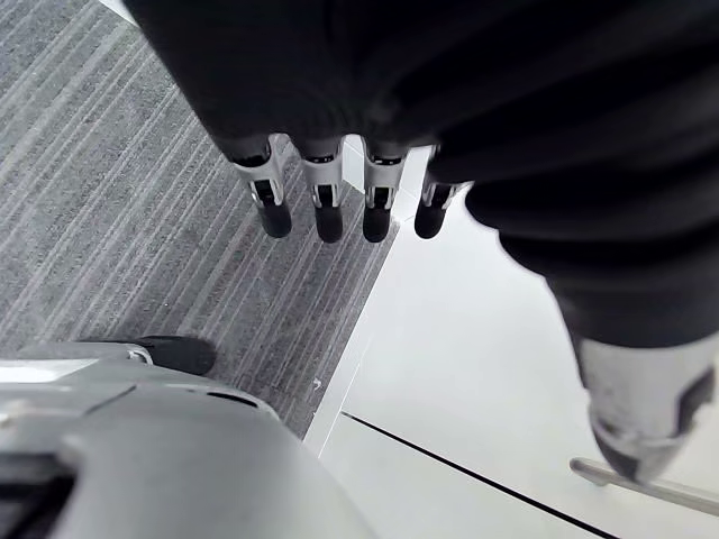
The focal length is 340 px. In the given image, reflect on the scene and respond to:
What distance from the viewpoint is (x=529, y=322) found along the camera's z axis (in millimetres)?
339

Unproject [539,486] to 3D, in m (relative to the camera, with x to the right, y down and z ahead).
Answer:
(0.126, 0.156, 0.251)

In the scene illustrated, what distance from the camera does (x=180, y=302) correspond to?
58.1 cm

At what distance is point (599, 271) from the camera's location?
0.218 feet

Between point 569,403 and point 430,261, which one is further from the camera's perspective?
point 430,261

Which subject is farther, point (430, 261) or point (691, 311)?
point (430, 261)

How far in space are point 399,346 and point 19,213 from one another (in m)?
0.611

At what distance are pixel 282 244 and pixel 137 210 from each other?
24.2 cm

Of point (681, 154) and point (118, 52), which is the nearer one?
point (681, 154)

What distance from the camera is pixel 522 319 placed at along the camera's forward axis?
35.0cm

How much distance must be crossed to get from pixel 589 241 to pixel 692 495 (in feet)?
0.693

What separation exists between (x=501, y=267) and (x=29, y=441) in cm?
42.5

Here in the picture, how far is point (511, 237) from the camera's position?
0.081 metres

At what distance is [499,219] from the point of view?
76 millimetres

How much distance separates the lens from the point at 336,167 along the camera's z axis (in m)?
0.143

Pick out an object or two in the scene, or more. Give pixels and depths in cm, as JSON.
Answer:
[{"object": "grey floor", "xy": [112, 224], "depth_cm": 55.2}]

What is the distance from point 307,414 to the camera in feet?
2.142

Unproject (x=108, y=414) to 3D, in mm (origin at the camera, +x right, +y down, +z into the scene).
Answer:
(-127, 67, 163)
